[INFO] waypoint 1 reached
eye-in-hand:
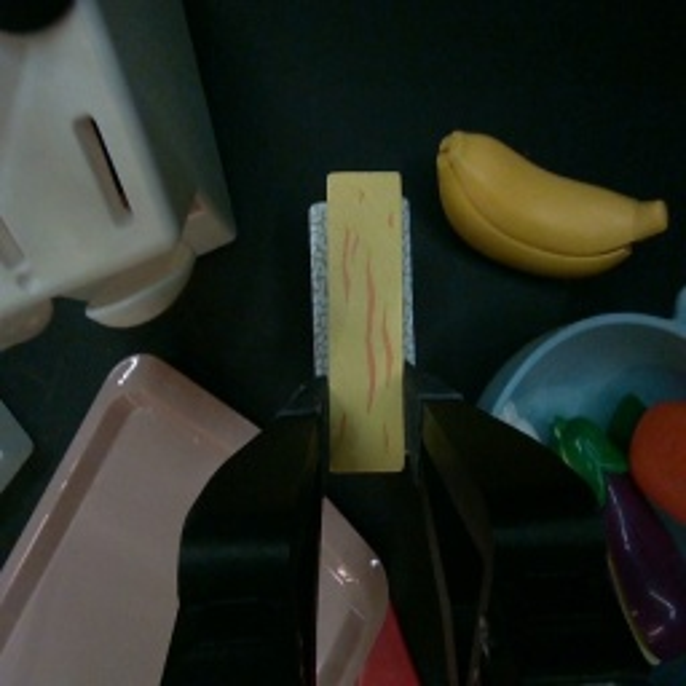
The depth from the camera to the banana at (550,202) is 0.167 m.
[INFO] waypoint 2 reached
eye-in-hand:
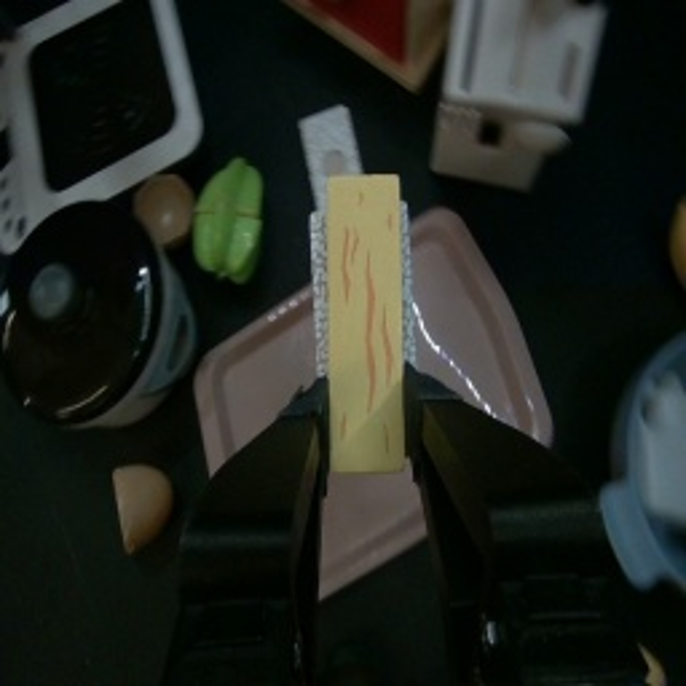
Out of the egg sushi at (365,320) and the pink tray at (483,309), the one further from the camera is the pink tray.
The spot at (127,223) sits 0.256 m from the camera.
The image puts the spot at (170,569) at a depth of 0.276 m.
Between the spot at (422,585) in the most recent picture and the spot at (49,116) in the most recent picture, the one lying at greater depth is the spot at (49,116) in the most recent picture.
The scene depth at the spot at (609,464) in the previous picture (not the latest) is 0.172 m.
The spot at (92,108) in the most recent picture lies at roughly 0.325 m from the camera.
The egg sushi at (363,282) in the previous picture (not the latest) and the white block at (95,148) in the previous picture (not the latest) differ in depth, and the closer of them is the white block.
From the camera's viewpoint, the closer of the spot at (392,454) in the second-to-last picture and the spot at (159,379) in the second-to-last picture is the spot at (392,454) in the second-to-last picture.
